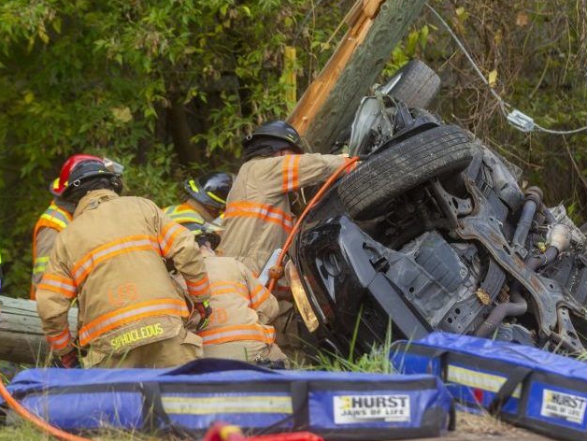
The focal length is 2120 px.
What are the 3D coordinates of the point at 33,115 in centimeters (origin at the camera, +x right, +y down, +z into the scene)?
(-229, -93, 1874)

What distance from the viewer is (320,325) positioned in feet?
39.7

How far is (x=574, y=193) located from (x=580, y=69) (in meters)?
1.83

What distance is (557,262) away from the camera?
13197 millimetres

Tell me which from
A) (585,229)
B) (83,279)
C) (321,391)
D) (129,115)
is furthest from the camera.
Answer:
(129,115)

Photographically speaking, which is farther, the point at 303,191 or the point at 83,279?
the point at 303,191

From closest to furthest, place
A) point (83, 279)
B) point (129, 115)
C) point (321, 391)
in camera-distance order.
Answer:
point (321, 391) → point (83, 279) → point (129, 115)

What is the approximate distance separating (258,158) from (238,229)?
0.59 m

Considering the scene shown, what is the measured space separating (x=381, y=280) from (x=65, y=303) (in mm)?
1739

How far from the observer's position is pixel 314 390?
7.73 m

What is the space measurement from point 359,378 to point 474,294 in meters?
4.30

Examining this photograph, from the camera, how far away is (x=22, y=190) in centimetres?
1979

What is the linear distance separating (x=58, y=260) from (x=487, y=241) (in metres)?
2.60

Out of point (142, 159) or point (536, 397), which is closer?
point (536, 397)

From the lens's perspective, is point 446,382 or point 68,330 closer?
point 446,382

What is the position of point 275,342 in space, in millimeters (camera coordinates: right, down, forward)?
(-119, 798, 13880)

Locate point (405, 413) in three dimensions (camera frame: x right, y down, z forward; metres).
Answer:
(0.41, 0.71, 7.77)

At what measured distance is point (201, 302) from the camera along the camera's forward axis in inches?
474

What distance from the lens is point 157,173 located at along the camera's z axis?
62.0 ft

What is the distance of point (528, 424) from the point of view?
317 inches

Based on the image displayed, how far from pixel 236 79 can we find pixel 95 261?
8.15m

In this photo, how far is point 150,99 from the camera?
1849cm

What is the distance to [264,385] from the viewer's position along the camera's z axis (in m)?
7.74
